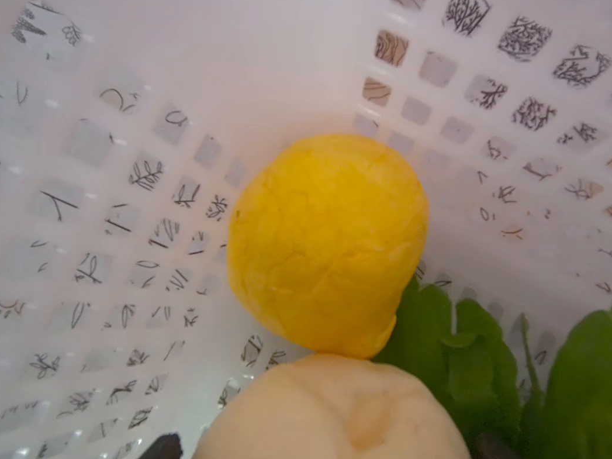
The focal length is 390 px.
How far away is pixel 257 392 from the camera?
0.085 metres

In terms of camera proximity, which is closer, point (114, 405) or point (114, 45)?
point (114, 45)

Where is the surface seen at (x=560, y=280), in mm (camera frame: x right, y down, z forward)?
(81, 15, 119)

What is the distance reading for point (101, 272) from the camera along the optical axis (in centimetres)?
8.3

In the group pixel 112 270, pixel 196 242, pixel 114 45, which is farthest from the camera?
pixel 196 242

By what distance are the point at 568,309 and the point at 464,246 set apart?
0.129 ft

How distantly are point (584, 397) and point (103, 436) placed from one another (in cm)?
12.1

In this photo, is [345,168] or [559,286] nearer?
[345,168]

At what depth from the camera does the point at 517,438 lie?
0.310 ft

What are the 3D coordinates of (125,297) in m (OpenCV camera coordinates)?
(-0.041, 0.015, 0.093)

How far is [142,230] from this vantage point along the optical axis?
8.8cm

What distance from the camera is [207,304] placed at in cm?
12.4

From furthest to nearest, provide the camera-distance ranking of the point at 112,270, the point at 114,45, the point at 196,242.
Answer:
1. the point at 196,242
2. the point at 112,270
3. the point at 114,45

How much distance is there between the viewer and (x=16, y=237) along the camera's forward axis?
0.065 metres

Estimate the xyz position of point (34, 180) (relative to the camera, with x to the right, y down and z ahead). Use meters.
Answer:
(-0.042, -0.007, 0.063)

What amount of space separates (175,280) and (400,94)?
0.072m

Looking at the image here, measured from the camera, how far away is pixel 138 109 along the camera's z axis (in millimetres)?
73

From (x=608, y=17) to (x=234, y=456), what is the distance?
0.301 ft

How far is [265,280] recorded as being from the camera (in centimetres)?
9.1

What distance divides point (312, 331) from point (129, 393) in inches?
2.19

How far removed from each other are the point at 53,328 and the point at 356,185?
0.066 metres

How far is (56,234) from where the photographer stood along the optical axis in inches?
2.76

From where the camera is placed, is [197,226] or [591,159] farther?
[197,226]
